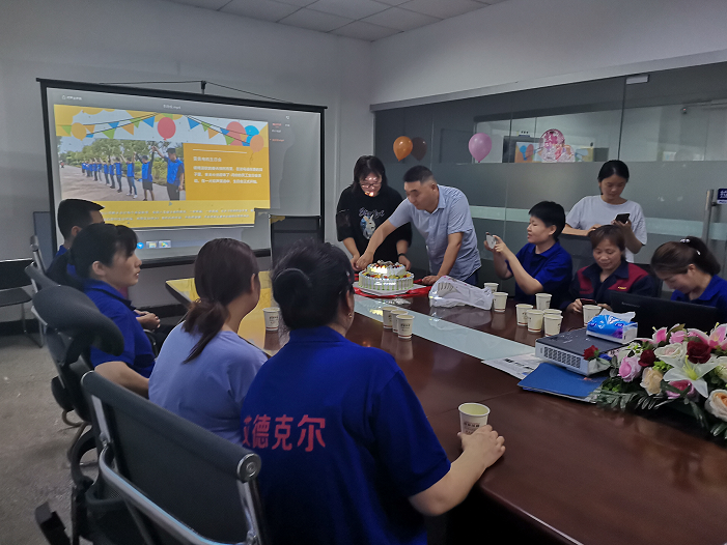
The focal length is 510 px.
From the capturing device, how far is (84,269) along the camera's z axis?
202 centimetres

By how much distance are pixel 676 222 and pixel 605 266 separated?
1206mm

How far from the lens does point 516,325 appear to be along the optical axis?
2.32 m

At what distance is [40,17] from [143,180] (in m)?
1.50

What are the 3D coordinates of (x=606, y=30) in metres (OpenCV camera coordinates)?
(1.82, -1.82, 3.84)

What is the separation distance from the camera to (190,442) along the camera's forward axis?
719 mm

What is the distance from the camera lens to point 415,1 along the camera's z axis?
4581 mm

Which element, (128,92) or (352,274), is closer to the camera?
(352,274)

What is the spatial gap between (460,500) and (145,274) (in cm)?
465

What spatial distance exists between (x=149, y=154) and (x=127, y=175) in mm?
281

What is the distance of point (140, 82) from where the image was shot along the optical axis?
477cm

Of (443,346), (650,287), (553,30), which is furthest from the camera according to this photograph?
(553,30)

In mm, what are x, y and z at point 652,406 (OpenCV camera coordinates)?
(767, 356, 1363)

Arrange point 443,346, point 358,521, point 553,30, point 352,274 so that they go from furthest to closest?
point 553,30 > point 443,346 > point 352,274 > point 358,521

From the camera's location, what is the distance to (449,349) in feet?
6.44

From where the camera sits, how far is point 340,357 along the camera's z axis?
3.24 feet

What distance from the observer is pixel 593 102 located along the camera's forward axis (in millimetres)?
3969

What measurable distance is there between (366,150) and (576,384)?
5.10 metres

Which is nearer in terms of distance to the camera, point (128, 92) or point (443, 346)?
point (443, 346)

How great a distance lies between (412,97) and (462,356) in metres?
4.31

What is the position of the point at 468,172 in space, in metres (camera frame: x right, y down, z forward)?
(1.02, -0.97, 4.99)

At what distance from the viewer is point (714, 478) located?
3.55 feet

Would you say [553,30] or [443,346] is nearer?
[443,346]
